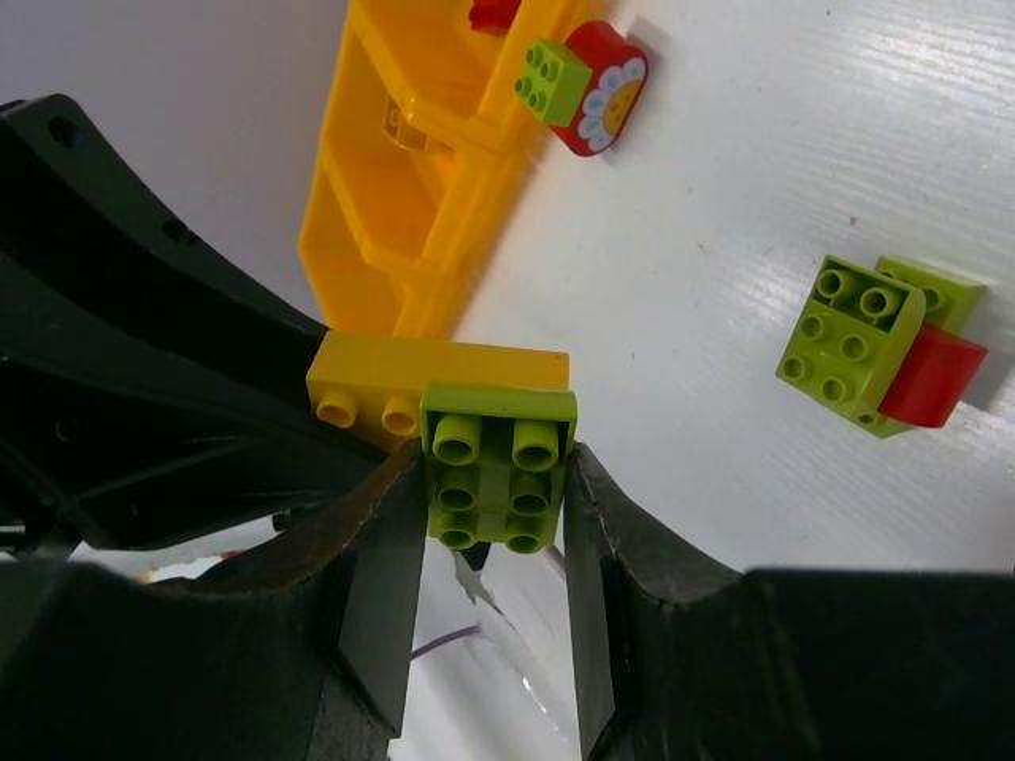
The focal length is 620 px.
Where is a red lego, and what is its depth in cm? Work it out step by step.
Pixel: (939, 368)
Opposite edges: (909, 424), (956, 336)
Size in the image = sqrt((956 - 909)^2 + (424 - 336)^2) = 100 px
Actual size ≈ 3.3 cm
Depth = focal length * actual size / size in the image = 620 * 3.3 / 100 = 20.5 cm
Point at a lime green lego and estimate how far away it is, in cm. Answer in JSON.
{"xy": [498, 443], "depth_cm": 13.9}
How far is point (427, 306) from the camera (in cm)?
50.4
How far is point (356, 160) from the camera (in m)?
0.523
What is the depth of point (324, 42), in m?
0.602
